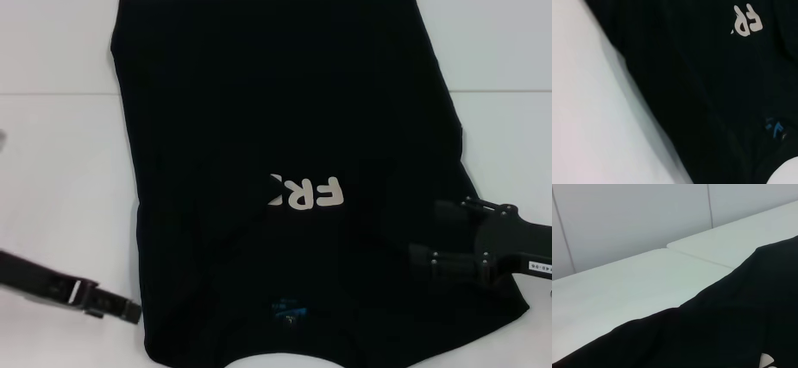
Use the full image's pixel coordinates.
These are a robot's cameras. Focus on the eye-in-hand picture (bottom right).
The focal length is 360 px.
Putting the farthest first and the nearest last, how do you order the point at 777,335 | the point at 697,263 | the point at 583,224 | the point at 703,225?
the point at 703,225, the point at 583,224, the point at 697,263, the point at 777,335

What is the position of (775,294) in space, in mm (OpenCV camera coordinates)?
(151, 28, 544)

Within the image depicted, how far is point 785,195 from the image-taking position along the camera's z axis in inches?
43.86

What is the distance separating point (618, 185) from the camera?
2.846 ft

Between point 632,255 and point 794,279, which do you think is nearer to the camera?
point 794,279

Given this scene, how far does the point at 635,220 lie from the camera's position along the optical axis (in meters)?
0.910

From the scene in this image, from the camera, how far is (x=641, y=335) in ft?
1.570

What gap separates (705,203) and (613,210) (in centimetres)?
26.3

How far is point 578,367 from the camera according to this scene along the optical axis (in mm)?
432

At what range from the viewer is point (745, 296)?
0.552 m

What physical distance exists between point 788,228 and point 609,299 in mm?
484

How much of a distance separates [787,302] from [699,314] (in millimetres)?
128

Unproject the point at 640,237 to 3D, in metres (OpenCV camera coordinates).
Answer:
(-0.089, -0.099, 0.928)

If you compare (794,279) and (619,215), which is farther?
(619,215)

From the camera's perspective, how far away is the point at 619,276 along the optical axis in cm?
75.5

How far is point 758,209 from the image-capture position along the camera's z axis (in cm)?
108.2

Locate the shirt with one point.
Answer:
(758, 324)

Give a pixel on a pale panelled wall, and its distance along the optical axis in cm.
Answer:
(638, 193), 89.6 cm

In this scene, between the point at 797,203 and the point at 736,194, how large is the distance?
0.704 feet
